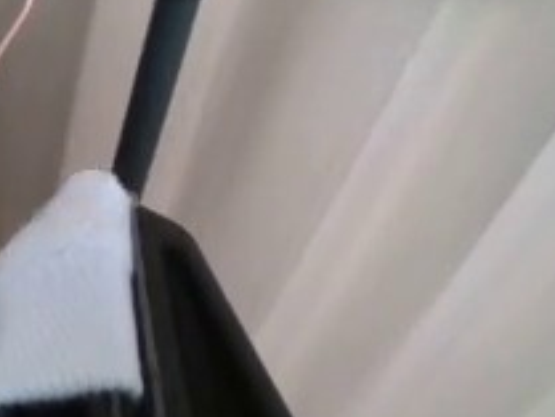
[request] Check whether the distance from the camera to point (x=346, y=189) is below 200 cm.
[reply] Yes
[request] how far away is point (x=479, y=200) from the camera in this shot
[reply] About 85.5 cm.
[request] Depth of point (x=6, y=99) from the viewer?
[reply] Point (x=6, y=99) sits about 75.5 cm away.
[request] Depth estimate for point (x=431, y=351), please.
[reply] About 100.5 cm from the camera.
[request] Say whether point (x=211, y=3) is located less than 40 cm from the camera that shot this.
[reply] No
